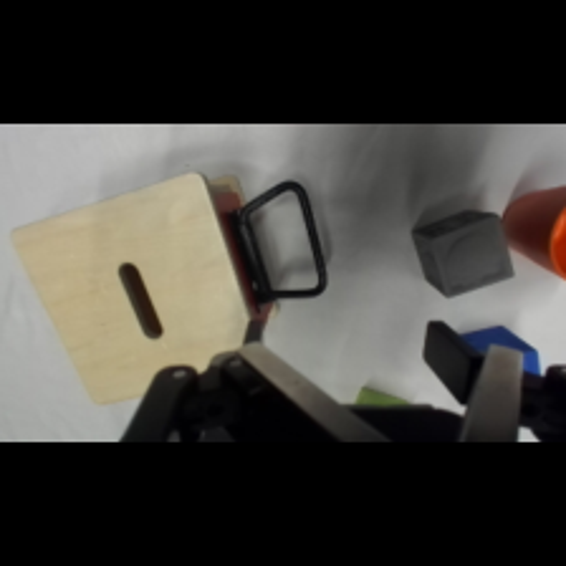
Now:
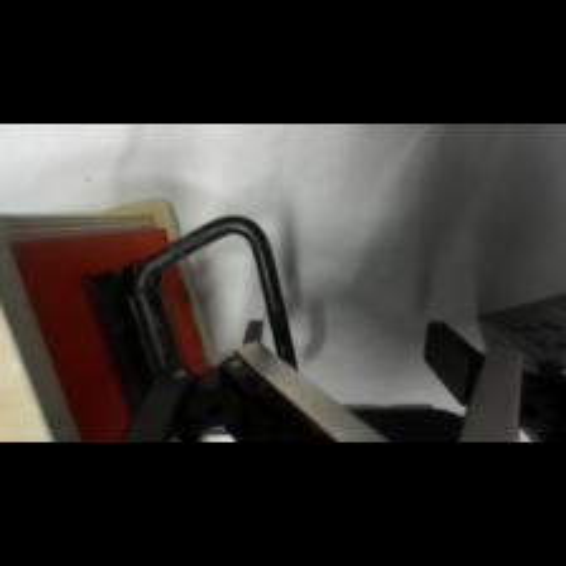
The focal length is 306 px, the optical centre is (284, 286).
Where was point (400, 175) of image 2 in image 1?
[367, 155]
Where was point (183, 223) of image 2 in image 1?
[245, 190]
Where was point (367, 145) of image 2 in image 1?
[349, 139]
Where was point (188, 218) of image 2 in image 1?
[248, 186]
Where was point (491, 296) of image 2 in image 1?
[417, 219]
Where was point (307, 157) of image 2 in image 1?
[316, 147]
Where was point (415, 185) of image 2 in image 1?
[376, 160]
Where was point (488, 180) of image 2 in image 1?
[413, 156]
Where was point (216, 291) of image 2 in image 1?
[266, 228]
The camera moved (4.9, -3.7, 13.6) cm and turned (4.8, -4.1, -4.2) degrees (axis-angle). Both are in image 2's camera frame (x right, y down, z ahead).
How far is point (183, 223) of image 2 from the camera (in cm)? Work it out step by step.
Match in image 1: (245, 190)
Lens distortion: small
Without the rotation = (245, 190) rotated by (-4.8, 4.1, 4.2) degrees = (274, 216)
Parallax in x = 274 − 183 = 91 px
Pixels from centre = 274 − 284 = -10 px
Depth = (focal length × move right − pixels from centre × move ahead) ÷ parallax = (306 × 4.9 − (-10) × 13.6) ÷ 91 = (1499.4 − (-136)) ÷ 91 = 1635.4 ÷ 91 = 18.0 cm
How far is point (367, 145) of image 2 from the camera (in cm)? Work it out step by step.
Match in image 1: (349, 139)
Lens distortion: small
Without the rotation = (349, 139) rotated by (-4.8, 4.1, 4.2) degrees = (379, 173)
Parallax in y = 173 − 145 = 28 px
Pixels from centre = 173 − 286 = -113 px
Depth = (focal length × move down − pixels from centre × move ahead) ÷ parallax = (306 × (-3.7) − (-113) × 13.6) ÷ 28 = (-1132.2 − (-1536.8)) ÷ 28 = 404.6 ÷ 28 = 14.5 cm
